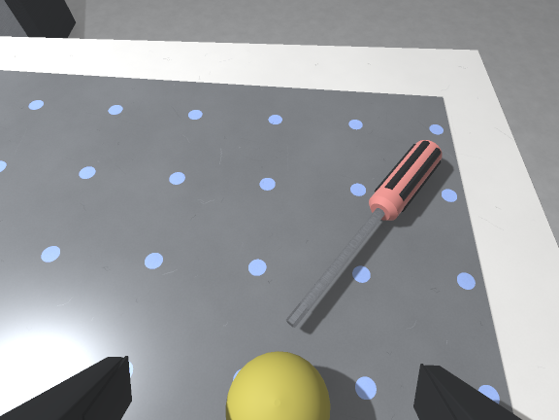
**Question:** Report the surface at column 226, row 159's offset above or below the gripper's aim line in the gripper's own frame.
(A) down: 63 mm (B) up: 63 mm
**Answer:** (B)

**Question:** How far should you strafe to line up with the screwdriver at column 381, row 208?
(A) right: 56 mm (B) left: 56 mm
**Answer:** (A)

**Question:** Can you tell me how I should move the hand, sideways, vertically and forward or back, to get to the ball at column 278, row 409?
**Answer:** right: 1 mm, down: 11 mm and forward: 0 mm

**Question:** Identify the one nearer the gripper fingertips: the surface at column 473, row 262 or the surface at column 377, row 339.
(A) the surface at column 377, row 339 (B) the surface at column 473, row 262
**Answer:** (A)

**Question:** I need the approach-axis distance from the fingertips to the screwdriver at column 381, row 208.
(A) 88 mm (B) 126 mm
**Answer:** (A)

**Question:** What's the horizontal offset of the surface at column 226, row 159 from the tool tip in this view?
(A) left: 34 mm (B) right: 34 mm
**Answer:** (A)

